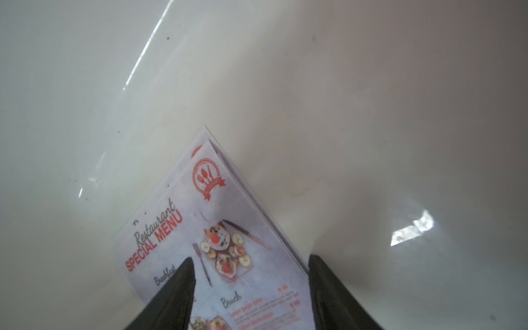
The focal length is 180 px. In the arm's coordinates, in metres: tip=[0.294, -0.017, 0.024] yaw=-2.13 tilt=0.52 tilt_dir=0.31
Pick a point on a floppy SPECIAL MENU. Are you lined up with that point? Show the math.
Floppy SPECIAL MENU: pixel (202, 218)
Spot straight below the gripper: (262, 254)
Error right in the picture ≈ -0.042 m
Error up in the picture ≈ 0.014 m
Picture right, in the arm's axes = (cos(yaw), sin(yaw)) = (cos(-2.13), sin(-2.13)) = (-0.531, -0.848)
Picture up, in the arm's axes = (-sin(yaw), cos(yaw)) = (0.848, -0.531)
Move = error right × picture right + error up × picture up = -0.042 × (-0.531, -0.848) + 0.014 × (0.848, -0.531) = (0.034, 0.028) m
New position = tip + move = (0.294, -0.017) + (0.034, 0.028) = (0.328, 0.011) m
Length of the move = √(0.034² + 0.028²) = 0.044 m
Lined up (within 0.02 m)? 0.044 ≥ 0.02, so no
